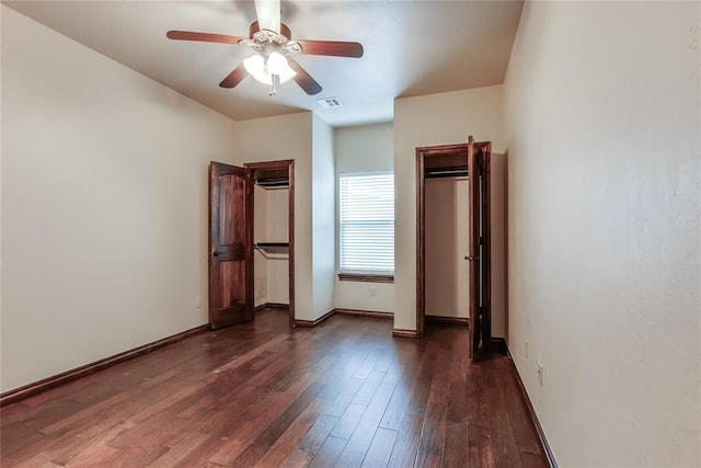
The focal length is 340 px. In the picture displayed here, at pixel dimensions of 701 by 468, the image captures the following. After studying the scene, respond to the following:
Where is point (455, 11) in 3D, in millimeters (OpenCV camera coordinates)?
(723, -1537, 2361)

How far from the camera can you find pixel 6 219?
2.33m

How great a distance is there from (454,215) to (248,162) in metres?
2.81

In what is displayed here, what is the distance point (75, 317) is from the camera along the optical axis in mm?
2738

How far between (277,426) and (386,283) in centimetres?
287

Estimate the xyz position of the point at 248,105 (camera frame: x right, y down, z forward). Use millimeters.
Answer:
(-1228, -1537, 4098)

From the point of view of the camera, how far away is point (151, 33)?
2.63 metres

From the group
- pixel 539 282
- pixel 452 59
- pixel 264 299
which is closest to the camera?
pixel 539 282

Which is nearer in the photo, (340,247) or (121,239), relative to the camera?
(121,239)

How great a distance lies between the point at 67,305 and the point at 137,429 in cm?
132

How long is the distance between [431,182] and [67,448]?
4105 mm

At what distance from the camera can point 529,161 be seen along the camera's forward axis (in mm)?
2242

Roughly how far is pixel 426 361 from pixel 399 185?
1879 millimetres

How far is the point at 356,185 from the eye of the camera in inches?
192

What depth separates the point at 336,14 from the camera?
2381mm

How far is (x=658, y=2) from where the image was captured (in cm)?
77

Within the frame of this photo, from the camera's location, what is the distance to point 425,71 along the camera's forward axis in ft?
10.6

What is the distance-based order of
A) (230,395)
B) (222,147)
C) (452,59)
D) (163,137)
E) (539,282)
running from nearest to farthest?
(539,282)
(230,395)
(452,59)
(163,137)
(222,147)

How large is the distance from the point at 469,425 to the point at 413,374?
793 mm

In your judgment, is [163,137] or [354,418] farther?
[163,137]

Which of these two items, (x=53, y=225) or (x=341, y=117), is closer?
(x=53, y=225)

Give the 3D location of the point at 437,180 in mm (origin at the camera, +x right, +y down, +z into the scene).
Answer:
(1129, -696, 4430)

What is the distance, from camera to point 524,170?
7.94ft
